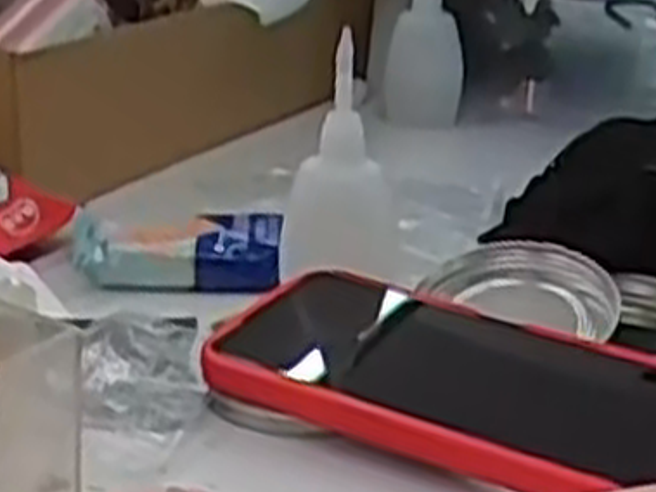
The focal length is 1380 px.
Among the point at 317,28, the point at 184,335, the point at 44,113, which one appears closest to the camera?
the point at 184,335

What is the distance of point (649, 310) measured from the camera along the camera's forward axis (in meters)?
0.566

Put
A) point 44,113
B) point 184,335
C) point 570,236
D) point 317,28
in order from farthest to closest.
point 317,28
point 44,113
point 570,236
point 184,335

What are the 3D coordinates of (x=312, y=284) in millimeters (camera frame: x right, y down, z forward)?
(-6, 15, 520)

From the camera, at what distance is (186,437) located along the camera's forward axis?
0.444 meters

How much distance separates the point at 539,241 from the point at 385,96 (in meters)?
0.262

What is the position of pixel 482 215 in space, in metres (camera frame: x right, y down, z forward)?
(0.068, -0.013, 0.604)

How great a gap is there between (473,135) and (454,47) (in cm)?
5.4

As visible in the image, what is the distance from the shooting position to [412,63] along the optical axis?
76.2cm

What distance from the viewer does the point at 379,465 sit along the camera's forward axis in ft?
1.430

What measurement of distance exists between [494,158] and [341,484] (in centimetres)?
38.2

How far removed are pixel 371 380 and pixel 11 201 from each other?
0.175 m

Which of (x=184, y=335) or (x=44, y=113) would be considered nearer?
(x=184, y=335)

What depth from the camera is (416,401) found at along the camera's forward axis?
0.534 meters

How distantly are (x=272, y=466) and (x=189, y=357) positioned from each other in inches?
1.92

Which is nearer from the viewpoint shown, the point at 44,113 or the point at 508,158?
the point at 44,113

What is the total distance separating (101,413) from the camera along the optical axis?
1.466ft

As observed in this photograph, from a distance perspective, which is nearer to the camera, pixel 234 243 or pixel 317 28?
pixel 234 243

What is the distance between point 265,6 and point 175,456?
34.0 cm

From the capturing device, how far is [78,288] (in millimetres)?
550

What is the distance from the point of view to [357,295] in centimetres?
51.3

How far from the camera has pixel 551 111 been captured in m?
1.125

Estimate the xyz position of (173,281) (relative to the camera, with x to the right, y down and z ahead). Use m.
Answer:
(-0.062, 0.014, 0.561)
